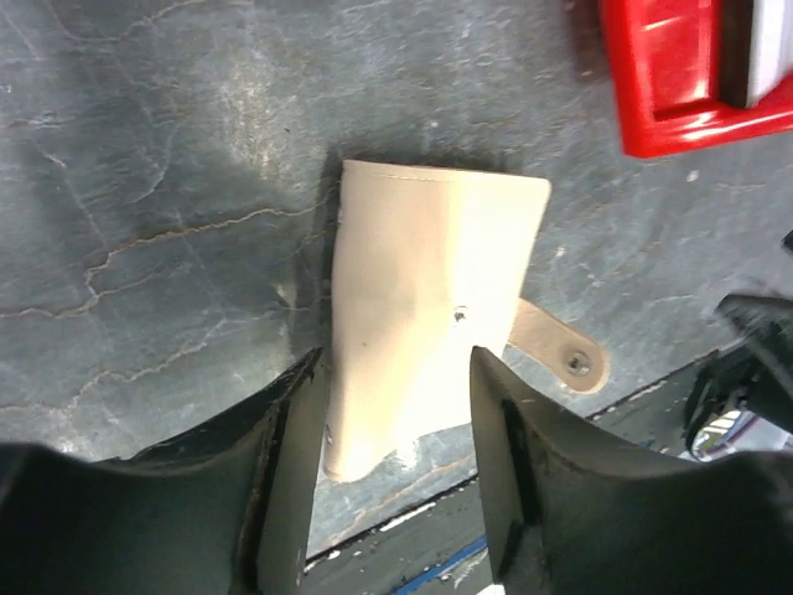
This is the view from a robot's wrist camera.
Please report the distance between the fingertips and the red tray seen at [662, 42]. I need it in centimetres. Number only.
12.3
